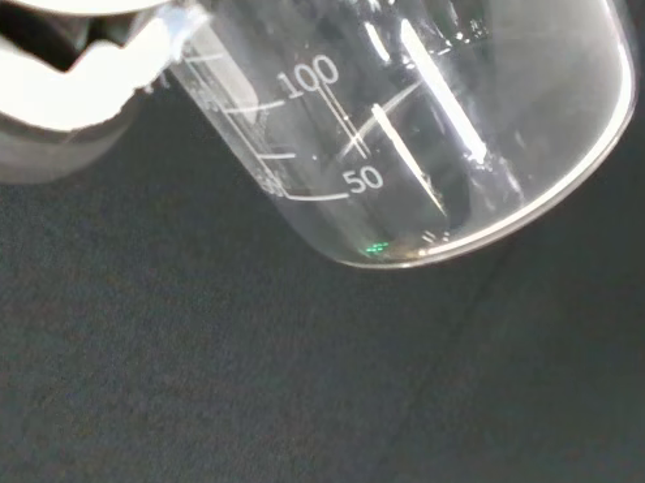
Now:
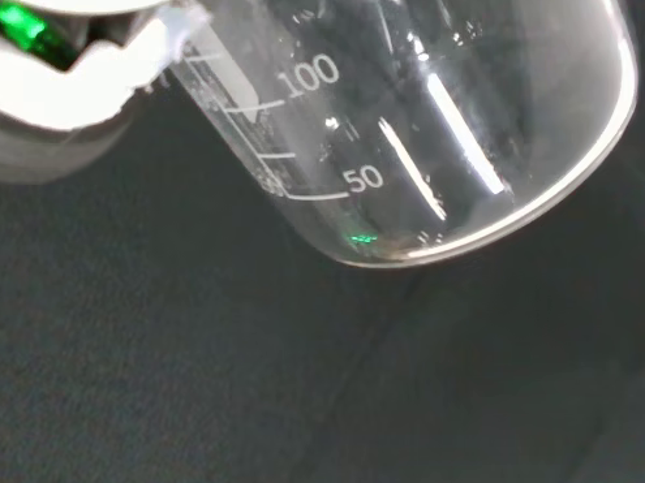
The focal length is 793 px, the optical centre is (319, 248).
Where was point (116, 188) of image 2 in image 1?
[170, 194]
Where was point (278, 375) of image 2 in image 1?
[349, 383]
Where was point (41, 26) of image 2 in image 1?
moved
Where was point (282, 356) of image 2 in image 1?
[352, 363]
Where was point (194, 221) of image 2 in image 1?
[252, 226]
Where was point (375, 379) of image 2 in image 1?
[456, 387]
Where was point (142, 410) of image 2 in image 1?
[210, 420]
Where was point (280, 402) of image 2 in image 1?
[354, 411]
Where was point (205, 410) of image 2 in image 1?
[275, 420]
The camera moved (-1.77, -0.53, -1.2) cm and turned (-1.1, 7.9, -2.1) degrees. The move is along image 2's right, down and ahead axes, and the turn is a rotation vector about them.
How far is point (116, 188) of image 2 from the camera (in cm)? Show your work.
Match in image 1: (170, 194)
Lens distortion: small
Without the rotation = (170, 194) rotated by (1.1, -7.9, 2.1) degrees = (55, 169)
Parallax in x = 55 - 116 = -61 px
Pixels from centre = 55 - 319 = -264 px
Depth = (focal length * move right - pixels from centre * move ahead) / parallax = (793 * (-1.77) - (-264) * (-1.2)) / (-61) = (-1403.61 - 316.8) / (-61) = -1720.41 / (-61) = 28.2 cm
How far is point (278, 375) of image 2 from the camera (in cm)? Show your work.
Match in image 1: (349, 383)
Lens distortion: small
Without the rotation = (349, 383) rotated by (1.1, -7.9, 2.1) degrees = (235, 367)
Parallax in x = 235 - 278 = -43 px
Pixels from centre = 235 - 319 = -84 px
Depth = (focal length * move right - pixels from centre * move ahead) / parallax = (793 * (-1.77) - (-84) * (-1.2)) / (-43) = (-1403.61 - 100.8) / (-43) = -1504.41 / (-43) = 35.0 cm
